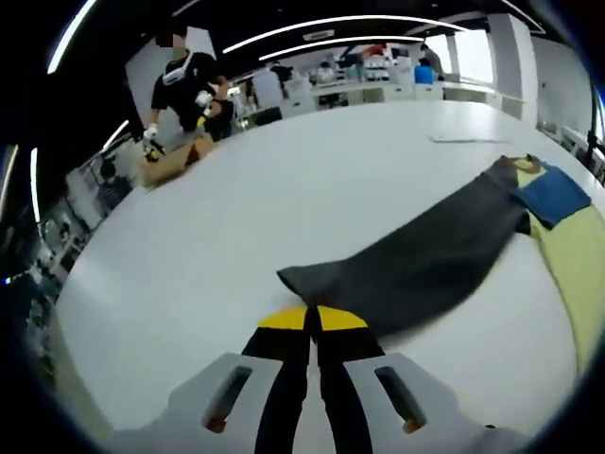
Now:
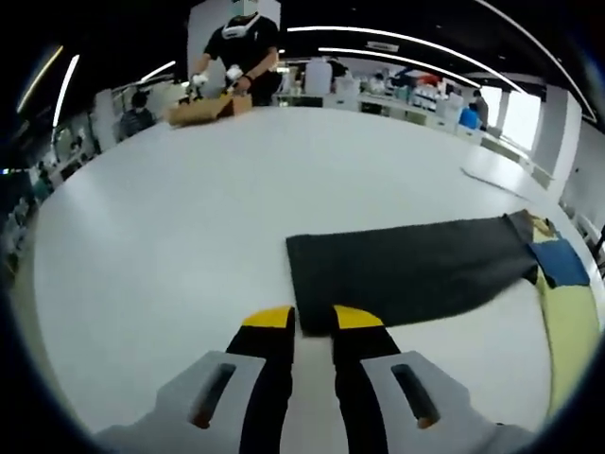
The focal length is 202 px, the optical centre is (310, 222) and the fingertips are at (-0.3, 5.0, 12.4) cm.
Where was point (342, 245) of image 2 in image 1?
[330, 269]
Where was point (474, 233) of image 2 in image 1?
[457, 207]
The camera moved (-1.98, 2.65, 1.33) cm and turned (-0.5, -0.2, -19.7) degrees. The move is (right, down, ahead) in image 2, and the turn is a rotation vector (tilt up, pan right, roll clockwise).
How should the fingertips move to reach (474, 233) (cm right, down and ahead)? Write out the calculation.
Same point in image 1: (457, 207)
Lens distortion: too large to triangulate
Depth by eye ≈ 18.7 cm
Right of the camera ≈ 20.1 cm
Down from the camera ≈ 1.3 cm
Offset = (right, down, depth) - fingertips = (20.1, 1.3, 18.7) - (-0.3, 5.0, 12.4) = (20.4, -3.7, 6.3) cm
Would the fingertips close on that exact spot? no
